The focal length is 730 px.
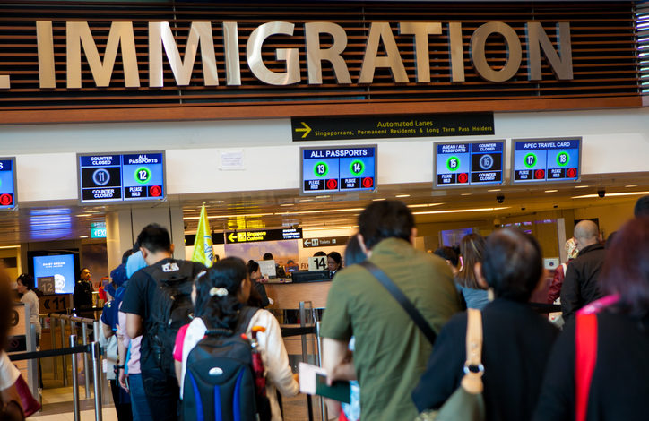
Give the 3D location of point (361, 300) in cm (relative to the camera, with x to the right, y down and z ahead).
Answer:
(13, 31, 250)

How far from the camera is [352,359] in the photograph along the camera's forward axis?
8.75 ft

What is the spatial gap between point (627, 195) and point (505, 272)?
16.1m

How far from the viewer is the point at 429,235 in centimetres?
2350

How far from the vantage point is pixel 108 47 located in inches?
310

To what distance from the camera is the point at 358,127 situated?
8711 mm

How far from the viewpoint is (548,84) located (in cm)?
912

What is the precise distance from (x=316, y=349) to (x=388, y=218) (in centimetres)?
375

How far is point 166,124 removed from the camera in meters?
8.20

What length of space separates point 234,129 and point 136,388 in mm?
4507

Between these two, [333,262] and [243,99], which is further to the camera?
[333,262]

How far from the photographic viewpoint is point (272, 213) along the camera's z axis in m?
14.7

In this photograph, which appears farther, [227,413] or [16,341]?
[16,341]

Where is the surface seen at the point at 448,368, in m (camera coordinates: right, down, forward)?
(0.35, 0.45, 2.08)

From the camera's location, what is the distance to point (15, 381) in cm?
230

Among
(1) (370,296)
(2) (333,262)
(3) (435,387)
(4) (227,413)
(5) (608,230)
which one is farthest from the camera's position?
(5) (608,230)

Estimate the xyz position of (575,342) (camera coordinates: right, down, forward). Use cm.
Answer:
(59, 31, 170)

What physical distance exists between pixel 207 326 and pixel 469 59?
6687 millimetres

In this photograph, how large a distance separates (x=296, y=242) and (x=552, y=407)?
59.6 ft

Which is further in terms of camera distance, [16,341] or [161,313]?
[16,341]

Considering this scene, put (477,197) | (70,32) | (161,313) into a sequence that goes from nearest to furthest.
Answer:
(161,313) → (70,32) → (477,197)

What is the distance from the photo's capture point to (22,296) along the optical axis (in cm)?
998

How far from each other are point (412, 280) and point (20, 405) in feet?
4.26
